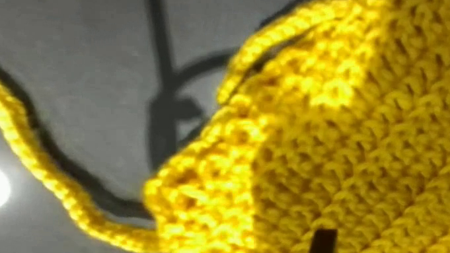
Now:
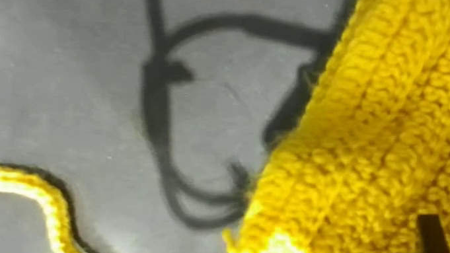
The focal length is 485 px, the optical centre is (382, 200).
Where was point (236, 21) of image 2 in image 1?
out of view
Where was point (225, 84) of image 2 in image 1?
out of view
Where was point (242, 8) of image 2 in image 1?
out of view
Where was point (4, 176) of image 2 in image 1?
out of view
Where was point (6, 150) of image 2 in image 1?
out of view
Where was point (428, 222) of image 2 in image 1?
on the gripper
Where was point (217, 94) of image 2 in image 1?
out of view
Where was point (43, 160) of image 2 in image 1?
out of view
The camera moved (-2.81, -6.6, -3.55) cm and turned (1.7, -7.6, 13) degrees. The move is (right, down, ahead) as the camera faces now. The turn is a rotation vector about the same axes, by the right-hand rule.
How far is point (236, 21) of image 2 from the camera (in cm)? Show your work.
In image 1: out of view, so can't triangulate
Depth: about 21.4 cm
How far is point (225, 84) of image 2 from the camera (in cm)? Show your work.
In image 1: out of view, so can't triangulate
Depth: about 22.2 cm
